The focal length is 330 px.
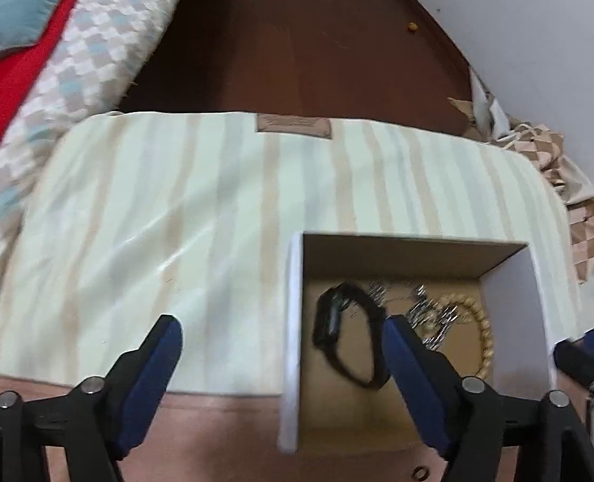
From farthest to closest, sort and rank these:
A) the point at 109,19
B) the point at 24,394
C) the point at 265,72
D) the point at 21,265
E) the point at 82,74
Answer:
the point at 265,72 > the point at 109,19 > the point at 82,74 > the point at 21,265 > the point at 24,394

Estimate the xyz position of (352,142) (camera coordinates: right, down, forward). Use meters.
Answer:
(0.056, -0.096, 0.307)

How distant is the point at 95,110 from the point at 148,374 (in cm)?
38.7

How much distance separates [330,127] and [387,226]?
0.116 m

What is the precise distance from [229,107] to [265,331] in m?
0.869

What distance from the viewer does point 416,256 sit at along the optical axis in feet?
0.700

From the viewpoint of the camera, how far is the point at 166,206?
0.828 ft

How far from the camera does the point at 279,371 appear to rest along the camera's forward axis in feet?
0.699

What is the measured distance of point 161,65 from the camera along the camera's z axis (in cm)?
99.7

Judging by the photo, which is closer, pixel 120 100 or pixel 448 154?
pixel 448 154

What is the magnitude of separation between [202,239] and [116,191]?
99 millimetres

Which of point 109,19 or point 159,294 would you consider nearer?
point 159,294

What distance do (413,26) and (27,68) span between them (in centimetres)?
161.4

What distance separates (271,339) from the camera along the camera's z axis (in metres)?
0.222

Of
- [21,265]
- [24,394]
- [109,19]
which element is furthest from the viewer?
[109,19]

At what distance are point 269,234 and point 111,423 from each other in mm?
202

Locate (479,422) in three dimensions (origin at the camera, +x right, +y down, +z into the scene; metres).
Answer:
(0.044, 0.043, 0.059)

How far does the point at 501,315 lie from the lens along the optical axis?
0.222 metres

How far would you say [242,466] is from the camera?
0.181 m

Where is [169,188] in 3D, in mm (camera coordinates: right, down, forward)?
(-109, -45, 261)

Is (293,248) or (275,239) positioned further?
(275,239)

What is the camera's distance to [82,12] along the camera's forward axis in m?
0.356

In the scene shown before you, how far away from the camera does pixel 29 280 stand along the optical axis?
0.209 metres
